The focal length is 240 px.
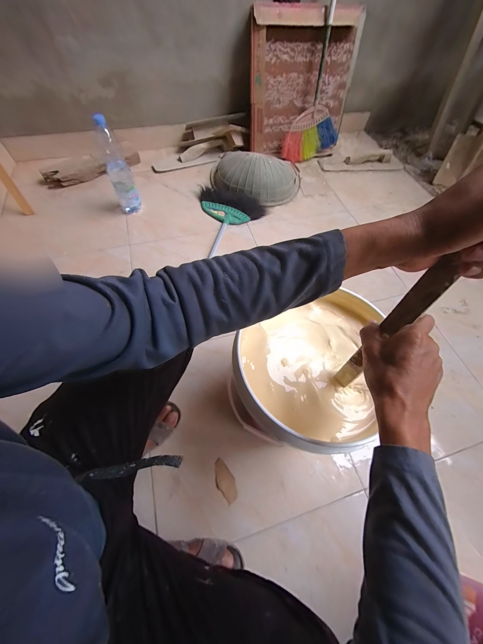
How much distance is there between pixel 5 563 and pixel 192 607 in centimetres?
21.4

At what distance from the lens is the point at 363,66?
130.8 cm

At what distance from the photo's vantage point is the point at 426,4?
4.185 feet

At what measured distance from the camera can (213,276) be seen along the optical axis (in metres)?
0.240

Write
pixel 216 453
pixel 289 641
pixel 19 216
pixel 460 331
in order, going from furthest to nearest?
pixel 19 216, pixel 460 331, pixel 216 453, pixel 289 641

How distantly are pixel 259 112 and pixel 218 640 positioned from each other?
1.677 m

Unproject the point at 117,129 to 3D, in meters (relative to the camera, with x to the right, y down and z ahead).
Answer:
(-0.606, -0.937, 1.175)

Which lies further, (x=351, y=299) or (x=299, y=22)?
(x=299, y=22)

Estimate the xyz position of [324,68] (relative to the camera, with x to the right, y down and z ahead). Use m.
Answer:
(0.405, -1.236, 1.176)

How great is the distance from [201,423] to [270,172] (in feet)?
3.396

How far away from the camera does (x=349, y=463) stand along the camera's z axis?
0.607 metres

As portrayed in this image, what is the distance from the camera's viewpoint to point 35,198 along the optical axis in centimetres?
107.7

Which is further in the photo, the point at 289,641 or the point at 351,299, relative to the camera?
the point at 351,299

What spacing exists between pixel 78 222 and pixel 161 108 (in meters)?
0.785

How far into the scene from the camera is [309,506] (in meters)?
0.573

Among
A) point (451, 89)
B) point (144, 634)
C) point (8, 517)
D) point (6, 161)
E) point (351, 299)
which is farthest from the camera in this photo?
point (451, 89)

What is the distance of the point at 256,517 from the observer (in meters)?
0.558

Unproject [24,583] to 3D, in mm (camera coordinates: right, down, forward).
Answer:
(-159, 191, 176)

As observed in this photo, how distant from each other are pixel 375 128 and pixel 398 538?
7.234 feet

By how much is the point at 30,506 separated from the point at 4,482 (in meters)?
0.035

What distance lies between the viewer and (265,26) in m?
1.002

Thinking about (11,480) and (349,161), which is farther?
(349,161)

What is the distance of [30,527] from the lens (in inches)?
8.02
